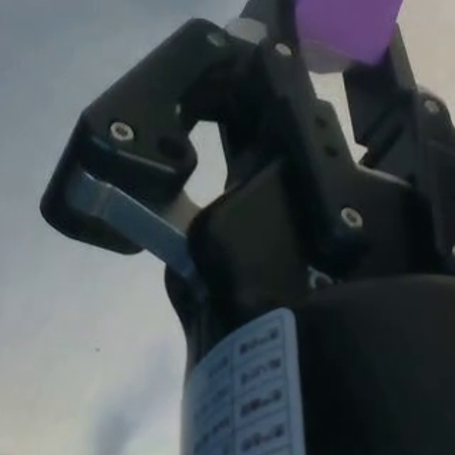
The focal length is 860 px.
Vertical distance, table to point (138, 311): 0.000 meters
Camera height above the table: 0.291 meters
